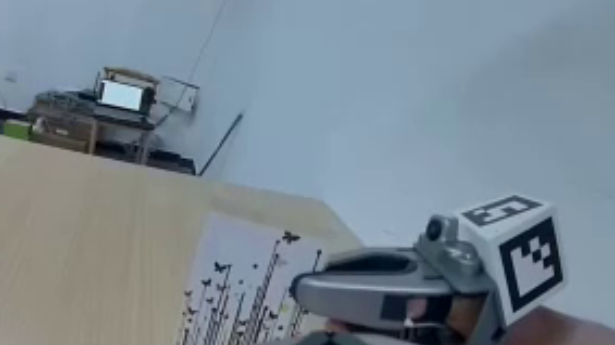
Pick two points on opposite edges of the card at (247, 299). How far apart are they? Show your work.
Physical size ≈ 8.0 cm
Opposite edges: (188, 283), (299, 313)
Apparent size = √((299 - 188)² + (313 - 283)²) = 115 px
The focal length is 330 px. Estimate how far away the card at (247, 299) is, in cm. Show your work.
Depth = focal length × physical size / apparent size = 330 × 8.0 / 115 = 23.0 cm
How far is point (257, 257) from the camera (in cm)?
21.6
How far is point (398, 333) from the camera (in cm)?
20.7
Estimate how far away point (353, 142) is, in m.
0.884
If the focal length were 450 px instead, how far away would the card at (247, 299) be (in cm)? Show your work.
Depth = focal length × physical size / apparent size = 450 × 8.0 / 115 = 31.3 cm
